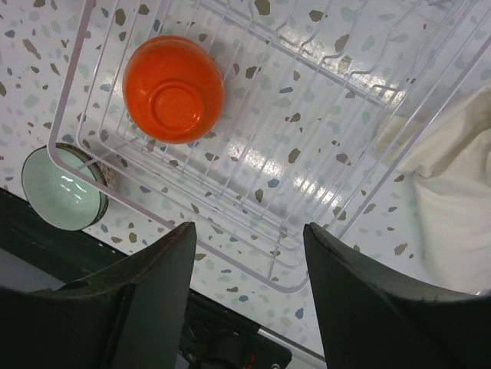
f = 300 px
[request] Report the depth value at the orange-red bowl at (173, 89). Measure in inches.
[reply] approximately 11.3 in
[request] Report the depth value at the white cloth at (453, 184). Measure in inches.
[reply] approximately 11.8 in
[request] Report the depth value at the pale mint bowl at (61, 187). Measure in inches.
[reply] approximately 15.7 in
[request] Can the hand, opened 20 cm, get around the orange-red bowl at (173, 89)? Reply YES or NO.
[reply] YES
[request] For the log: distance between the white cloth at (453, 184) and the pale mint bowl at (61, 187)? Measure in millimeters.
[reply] approximately 467 mm
